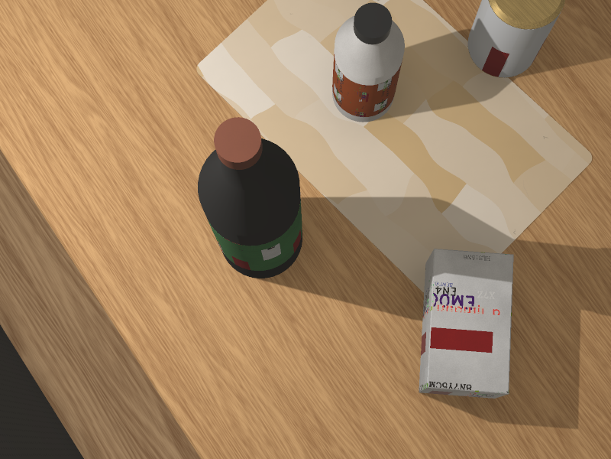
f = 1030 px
**How far away from the viewer does the surface at (455, 322) sit?**
about 0.860 m

**How far away from the viewer does the surface at (525, 108) sit?**
about 0.972 m

**How far away from the viewer does the bottle seen at (366, 63) sit?**
about 0.846 m

**How far away from the viewer does the can seen at (511, 34) sit?**
about 0.878 m

**How far away from the viewer does the box seen at (467, 323) sit?**
about 0.860 m

**How far away from the viewer does the surface at (433, 271) sit?**
about 0.870 m

**Figure out whether the surface at (260, 234) or the surface at (407, 358) is nearer the camera.**
the surface at (260, 234)

**From the camera, how far is the surface at (396, 44)?**
about 0.848 m

